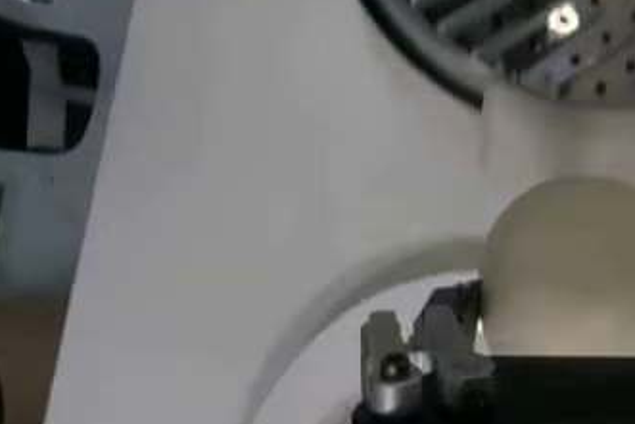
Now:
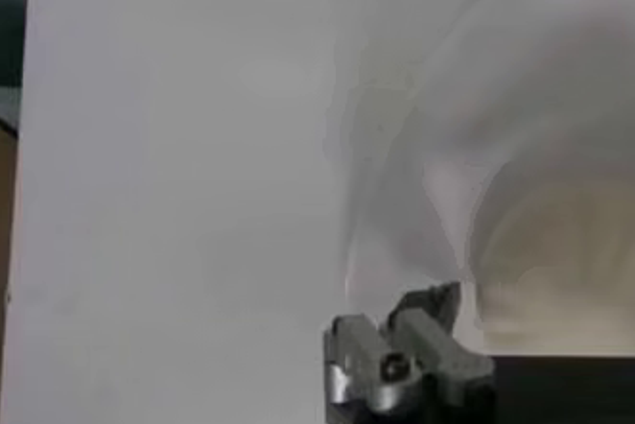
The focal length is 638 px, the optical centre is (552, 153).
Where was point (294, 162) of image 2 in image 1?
[202, 422]
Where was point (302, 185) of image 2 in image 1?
out of view
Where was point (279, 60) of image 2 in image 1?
[199, 364]
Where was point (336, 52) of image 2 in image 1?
[232, 359]
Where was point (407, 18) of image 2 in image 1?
[274, 338]
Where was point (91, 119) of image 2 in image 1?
[83, 401]
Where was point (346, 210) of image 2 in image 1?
out of view
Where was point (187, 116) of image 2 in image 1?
[141, 397]
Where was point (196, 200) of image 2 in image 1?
out of view
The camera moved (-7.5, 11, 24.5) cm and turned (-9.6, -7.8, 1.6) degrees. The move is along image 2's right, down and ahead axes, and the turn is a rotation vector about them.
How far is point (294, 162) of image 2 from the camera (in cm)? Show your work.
Same point in image 1: (202, 422)
Lens distortion: small
Without the rotation = (202, 422) rotated by (9.6, 7.8, -1.6) degrees = (328, 299)
Disparity in y = 299 − 162 = 137 px
Pixels from centre = 299 − 153 = 146 px
Depth = (focal length × move down − pixels from centre × move ahead) ÷ disparity = (638 × 11 − 146 × 24.5) ÷ 137 = (7018 − 3577) ÷ 137 = 3441 ÷ 137 = 25.1 cm
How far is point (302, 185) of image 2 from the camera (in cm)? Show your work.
Same point in image 1: out of view, so can't triangulate
Depth by eye ≈ 24.3 cm
